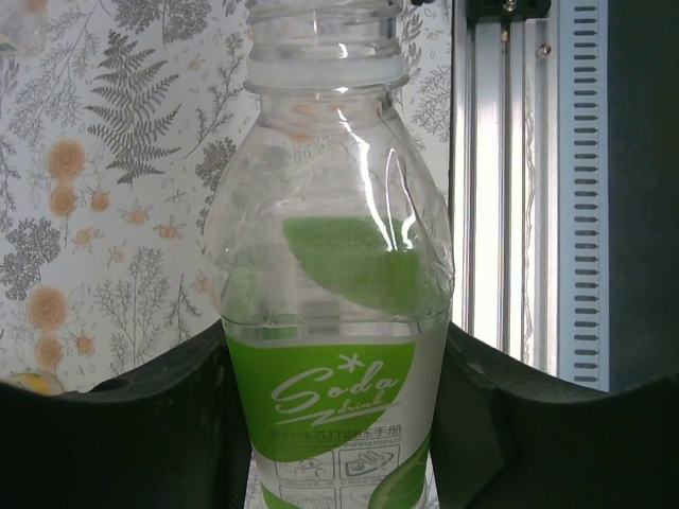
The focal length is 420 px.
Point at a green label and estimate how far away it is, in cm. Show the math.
Location: (310, 398)
Opposite edges: (242, 400), (397, 402)
Size in pixels = √((397 − 242)² + (402 − 400)²) = 155 px
Physical size ≈ 3.6 cm
Distance from the camera = focal length × physical size / size in pixels = 420 × 3.6 / 155 = 9.8 cm
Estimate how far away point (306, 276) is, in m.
0.081
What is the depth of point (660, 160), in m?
0.347
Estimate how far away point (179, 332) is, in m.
0.384
